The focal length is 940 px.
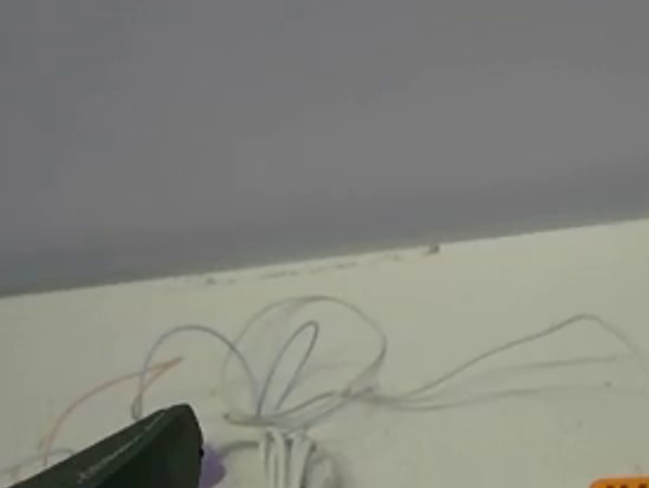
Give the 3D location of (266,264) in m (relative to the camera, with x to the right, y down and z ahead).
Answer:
(-0.057, 0.022, 0.992)

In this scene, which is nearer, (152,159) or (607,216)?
(607,216)

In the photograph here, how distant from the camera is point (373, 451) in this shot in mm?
722

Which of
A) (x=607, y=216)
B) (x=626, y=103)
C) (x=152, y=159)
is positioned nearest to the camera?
(x=626, y=103)

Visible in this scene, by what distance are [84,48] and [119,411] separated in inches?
12.54

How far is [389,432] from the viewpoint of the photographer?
0.731 meters

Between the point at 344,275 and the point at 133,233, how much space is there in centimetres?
24.5

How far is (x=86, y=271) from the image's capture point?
106.4cm

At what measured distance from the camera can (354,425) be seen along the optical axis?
2.456 ft

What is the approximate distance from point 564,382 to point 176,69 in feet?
1.423

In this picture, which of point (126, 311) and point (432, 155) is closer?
point (432, 155)

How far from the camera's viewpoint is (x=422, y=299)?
2.731ft

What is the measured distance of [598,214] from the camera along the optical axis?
84.9cm

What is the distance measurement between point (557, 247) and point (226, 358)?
316 mm

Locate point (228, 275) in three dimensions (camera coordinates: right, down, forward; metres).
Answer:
(-0.092, 0.033, 0.952)

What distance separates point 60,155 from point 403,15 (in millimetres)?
378

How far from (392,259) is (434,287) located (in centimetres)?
6.6

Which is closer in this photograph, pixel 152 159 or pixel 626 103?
pixel 626 103

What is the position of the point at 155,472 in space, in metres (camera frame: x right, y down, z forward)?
(-0.023, 0.032, 0.133)

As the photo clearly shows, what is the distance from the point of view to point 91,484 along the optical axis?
113mm

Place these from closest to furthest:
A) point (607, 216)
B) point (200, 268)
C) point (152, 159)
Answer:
point (607, 216)
point (152, 159)
point (200, 268)

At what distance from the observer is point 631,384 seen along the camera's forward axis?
0.683 metres

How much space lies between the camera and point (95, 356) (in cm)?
92.9
